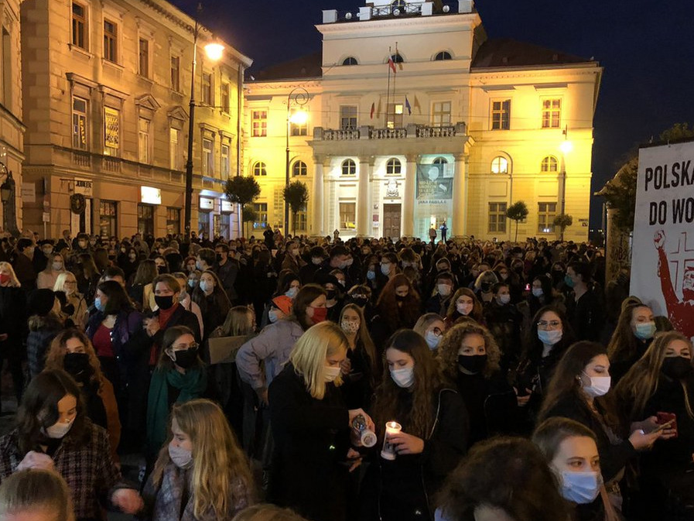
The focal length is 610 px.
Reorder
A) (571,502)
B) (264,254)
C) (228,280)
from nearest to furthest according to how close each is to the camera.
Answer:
(571,502) → (228,280) → (264,254)

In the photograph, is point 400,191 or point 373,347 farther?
point 400,191

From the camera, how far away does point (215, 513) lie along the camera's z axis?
9.88ft

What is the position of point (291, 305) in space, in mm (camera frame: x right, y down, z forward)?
(-558, 448, 6053)

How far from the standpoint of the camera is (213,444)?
3068 mm

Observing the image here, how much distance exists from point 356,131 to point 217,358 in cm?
4233

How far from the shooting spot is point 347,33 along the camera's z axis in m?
49.1

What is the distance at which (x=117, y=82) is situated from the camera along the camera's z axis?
2853 cm

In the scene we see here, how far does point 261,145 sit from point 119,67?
23.9 m

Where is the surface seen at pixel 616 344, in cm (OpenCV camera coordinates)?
(259, 81, 593)

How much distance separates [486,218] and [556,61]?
1315cm

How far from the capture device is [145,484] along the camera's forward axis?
3.28 meters

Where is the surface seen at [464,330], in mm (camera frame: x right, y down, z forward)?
(898, 533, 4681)

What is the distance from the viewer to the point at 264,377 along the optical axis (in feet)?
18.1

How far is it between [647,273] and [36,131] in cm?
2413

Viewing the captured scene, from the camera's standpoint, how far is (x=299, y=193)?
40265 mm

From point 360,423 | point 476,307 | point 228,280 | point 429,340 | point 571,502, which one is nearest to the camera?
point 571,502

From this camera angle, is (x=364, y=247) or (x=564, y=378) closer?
(x=564, y=378)

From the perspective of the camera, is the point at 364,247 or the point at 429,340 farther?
the point at 364,247

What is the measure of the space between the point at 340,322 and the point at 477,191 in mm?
44049

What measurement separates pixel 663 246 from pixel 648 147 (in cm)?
142

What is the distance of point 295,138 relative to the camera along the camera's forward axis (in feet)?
169

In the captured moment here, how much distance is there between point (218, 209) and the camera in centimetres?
3996
